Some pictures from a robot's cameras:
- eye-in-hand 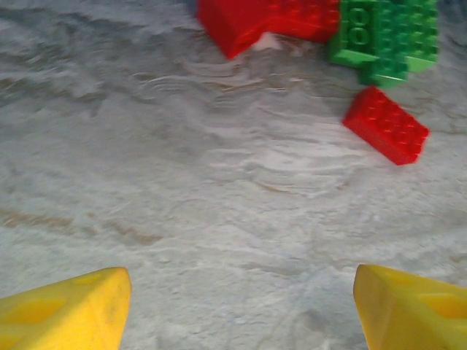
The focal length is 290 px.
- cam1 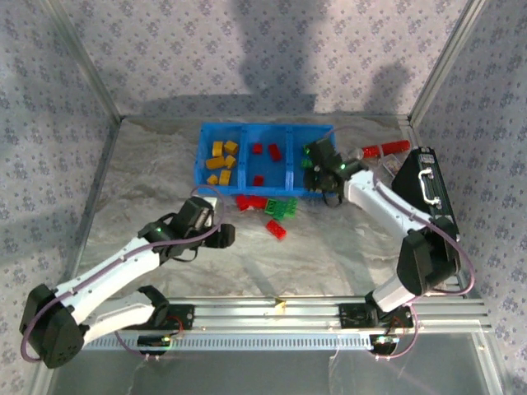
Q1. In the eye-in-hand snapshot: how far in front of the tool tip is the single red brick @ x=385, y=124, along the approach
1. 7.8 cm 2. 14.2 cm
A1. 2

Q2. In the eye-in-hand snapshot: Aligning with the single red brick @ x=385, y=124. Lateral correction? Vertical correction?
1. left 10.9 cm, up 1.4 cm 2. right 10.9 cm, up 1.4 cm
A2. 2

